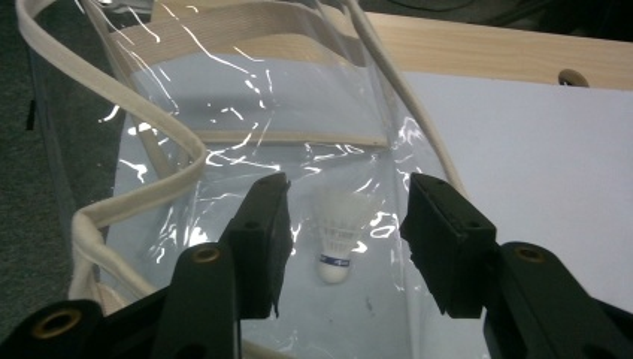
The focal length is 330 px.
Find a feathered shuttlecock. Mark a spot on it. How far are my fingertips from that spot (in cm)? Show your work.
Where the fingertips would meet: pixel (344, 201), depth ≈ 11.4 cm
Feathered shuttlecock: pixel (345, 210), depth ≈ 30.7 cm
Ahead = object depth - fingertip depth = 30.7 - 11.4 = 19.3 cm
Right of the fingertips ≈ 1.7 cm
Down from the fingertips ≈ 2.1 cm
Total distance = √(ahead² + right² + down²) = √(19.3² + 1.7² + 2.1²) = 19.5 cm
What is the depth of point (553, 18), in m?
1.370
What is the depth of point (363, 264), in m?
0.294
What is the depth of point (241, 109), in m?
0.321
